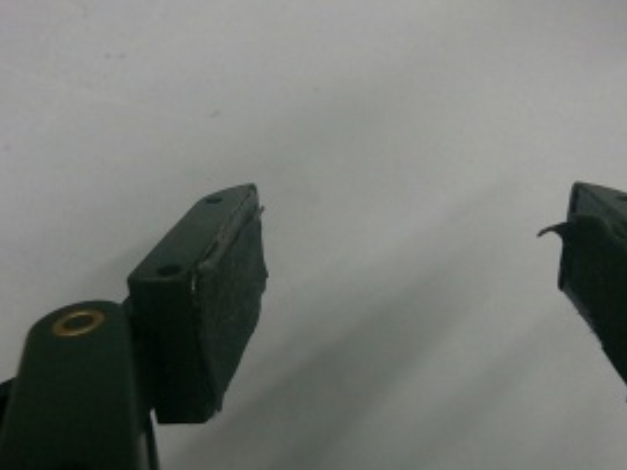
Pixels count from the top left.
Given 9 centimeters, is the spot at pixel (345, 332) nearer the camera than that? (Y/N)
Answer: N
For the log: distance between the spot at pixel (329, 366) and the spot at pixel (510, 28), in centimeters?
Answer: 13.0 centimeters
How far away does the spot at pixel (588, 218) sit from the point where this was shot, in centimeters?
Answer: 8.7 centimeters
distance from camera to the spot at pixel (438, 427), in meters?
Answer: 0.118 meters
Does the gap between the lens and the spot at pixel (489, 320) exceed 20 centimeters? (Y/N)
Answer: N
